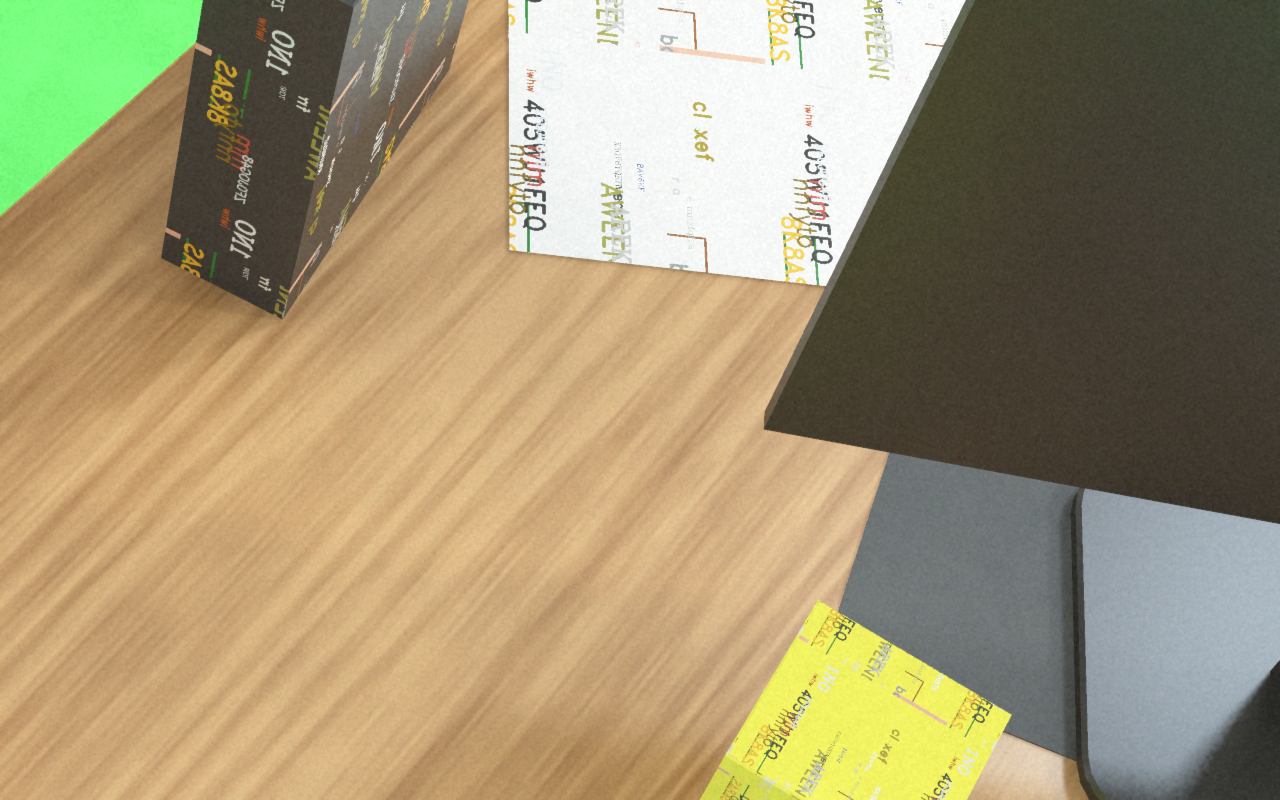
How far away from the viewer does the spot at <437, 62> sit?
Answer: 4.1 ft.
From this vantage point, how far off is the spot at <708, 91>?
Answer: 4.3 ft.
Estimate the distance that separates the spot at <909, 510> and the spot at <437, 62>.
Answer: 0.9 ft.
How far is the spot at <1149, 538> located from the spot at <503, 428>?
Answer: 0.9 ft.
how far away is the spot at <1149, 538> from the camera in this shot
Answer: 4.0 ft.
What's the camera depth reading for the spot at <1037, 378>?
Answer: 3.4 ft.
